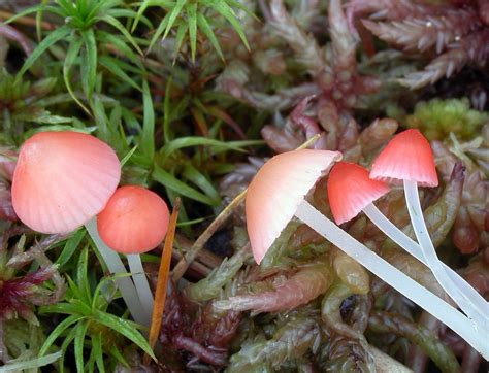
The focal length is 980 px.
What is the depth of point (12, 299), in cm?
14.6
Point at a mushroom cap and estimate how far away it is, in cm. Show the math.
Location: (281, 194)
Endpoints: (250, 242), (312, 150)
Size in pixels = sqrt((312 - 250)^2 + (242 - 150)^2) = 111 px
True size ≈ 1.5 cm
Distance from the camera = focal length * true size / size in pixels = 980 * 1.5 / 111 = 13.2 cm
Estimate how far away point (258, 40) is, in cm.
18.6
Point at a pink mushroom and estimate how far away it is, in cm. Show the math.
Location: (70, 191)
Endpoints: (37, 135), (140, 320)
Size in pixels = sqrt((140 - 37)^2 + (320 - 135)^2) = 212 px
True size ≈ 2.8 cm
Distance from the camera = focal length * true size / size in pixels = 980 * 2.8 / 212 = 12.9 cm
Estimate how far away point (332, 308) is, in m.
0.149
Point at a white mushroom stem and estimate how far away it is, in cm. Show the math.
Location: (119, 269)
Endpoints: (89, 221), (147, 325)
Size in pixels = sqrt((147 - 89)^2 + (325 - 221)^2) = 119 px
True size ≈ 1.8 cm
Distance from the camera = focal length * true size / size in pixels = 980 * 1.8 / 119 = 14.8 cm
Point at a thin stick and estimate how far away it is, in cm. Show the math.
Location: (163, 280)
Endpoints: (147, 363), (177, 198)
Size in pixels = sqrt((177 - 147)^2 + (363 - 198)^2) = 168 px
True size ≈ 2.6 cm
Distance from the camera = focal length * true size / size in pixels = 980 * 2.6 / 168 = 15.2 cm
